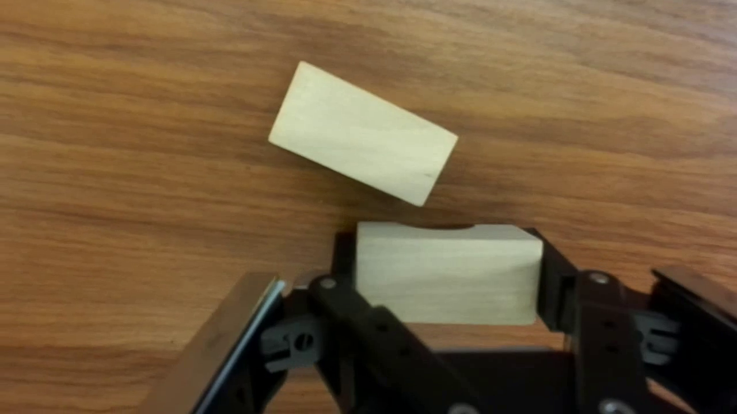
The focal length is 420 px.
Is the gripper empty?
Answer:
No, it's holding a block.
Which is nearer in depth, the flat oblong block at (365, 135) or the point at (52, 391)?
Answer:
flat oblong block at (365, 135)
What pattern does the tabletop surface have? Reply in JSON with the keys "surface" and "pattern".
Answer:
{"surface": "tabletop", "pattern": "wood grain"}
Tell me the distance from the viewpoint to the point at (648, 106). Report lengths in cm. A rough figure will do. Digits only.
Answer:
17
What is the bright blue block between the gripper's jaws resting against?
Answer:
The block there is pale cream, not blue.
